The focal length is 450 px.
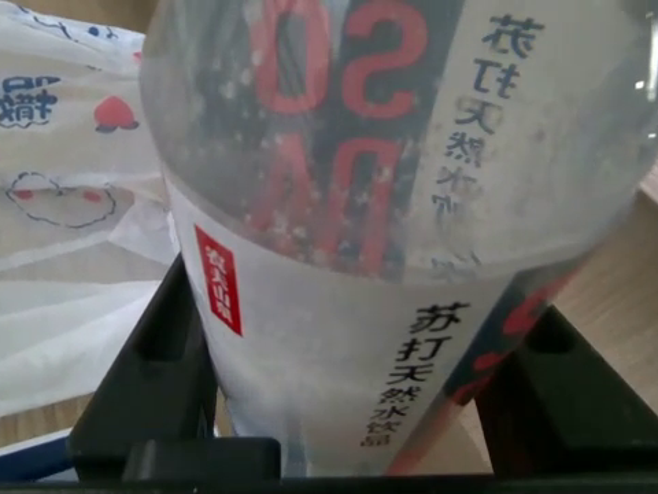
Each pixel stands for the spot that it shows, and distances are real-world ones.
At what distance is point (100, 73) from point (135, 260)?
12.8 centimetres

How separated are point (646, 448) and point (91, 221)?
0.328 meters

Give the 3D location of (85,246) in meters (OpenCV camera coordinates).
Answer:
(-0.166, -0.001, 0.292)

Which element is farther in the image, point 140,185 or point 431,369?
point 140,185

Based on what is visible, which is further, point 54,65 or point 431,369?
point 54,65

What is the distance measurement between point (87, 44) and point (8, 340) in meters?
0.186

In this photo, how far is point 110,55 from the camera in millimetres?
281

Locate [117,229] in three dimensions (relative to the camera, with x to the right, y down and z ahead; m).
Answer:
(-0.157, -0.013, 0.319)

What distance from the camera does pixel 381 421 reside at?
0.254ft

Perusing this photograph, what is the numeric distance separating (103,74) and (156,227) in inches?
4.48

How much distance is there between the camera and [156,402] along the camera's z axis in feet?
0.224

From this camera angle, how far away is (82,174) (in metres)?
0.313

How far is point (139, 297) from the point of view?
270 mm

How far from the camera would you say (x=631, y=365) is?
0.355 meters

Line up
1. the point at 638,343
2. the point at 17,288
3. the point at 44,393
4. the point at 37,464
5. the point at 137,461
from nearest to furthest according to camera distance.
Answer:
the point at 137,461 → the point at 37,464 → the point at 44,393 → the point at 17,288 → the point at 638,343

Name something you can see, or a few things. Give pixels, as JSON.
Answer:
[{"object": "bottle", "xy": [405, 233]}]

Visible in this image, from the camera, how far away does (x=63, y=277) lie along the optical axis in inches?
10.44

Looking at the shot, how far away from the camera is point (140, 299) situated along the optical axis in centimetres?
26.7
